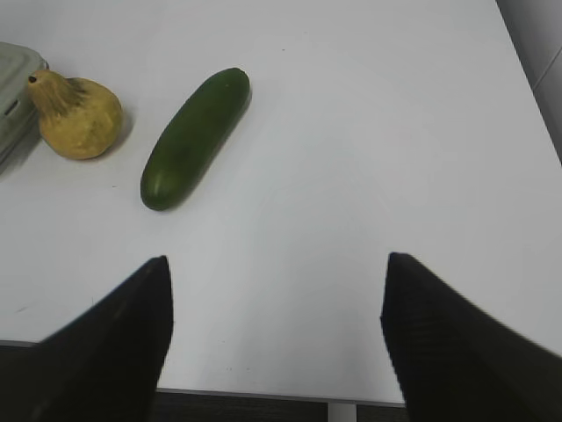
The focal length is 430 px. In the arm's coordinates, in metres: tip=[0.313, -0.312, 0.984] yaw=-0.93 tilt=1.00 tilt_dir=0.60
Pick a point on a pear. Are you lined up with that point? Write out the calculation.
Pear: at (79, 118)
Where the gripper would land, going straight down: (254, 400)
Gap right in the picture ≈ -0.158 m
Gap up in the picture ≈ 0.220 m
Picture right, in the arm's axes = (cos(yaw), sin(yaw)) = (cos(-0.93), sin(-0.93)) = (0.598, -0.802)
Picture up, in the arm's axes = (-sin(yaw), cos(yaw)) = (0.802, 0.598)
Move = gap right × picture right + gap up × picture up = -0.158 × (0.598, -0.802) + 0.220 × (0.802, 0.598) = (0.082, 0.258) m
Target = tip + move = (0.313, -0.312) + (0.082, 0.258) = (0.395, -0.054) m
Distance to move = √(0.082² + 0.258²) = 0.271 m
Lined up (within 0.02 m)? 0.271 ≥ 0.02, so no
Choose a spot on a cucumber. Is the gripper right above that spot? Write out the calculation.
Cucumber: at (194, 137)
Where the gripper would land, going straight down: (254, 400)
Gap right in the picture ≈ -0.060 m
Gap up in the picture ≈ 0.213 m
Picture right, in the arm's axes = (cos(yaw), sin(yaw)) = (cos(-0.93), sin(-0.93)) = (0.598, -0.802)
Picture up, in the arm's axes = (-sin(yaw), cos(yaw)) = (0.802, 0.598)
Move = gap right × picture right + gap up × picture up = -0.060 × (0.598, -0.802) + 0.213 × (0.802, 0.598) = (0.135, 0.175) m
Target = tip + move = (0.313, -0.312) + (0.135, 0.175) = (0.448, -0.137) m
Distance to move = √(0.135² + 0.175²) = 0.221 m
Lined up (within 0.02 m)? 0.221 ≥ 0.02, so no
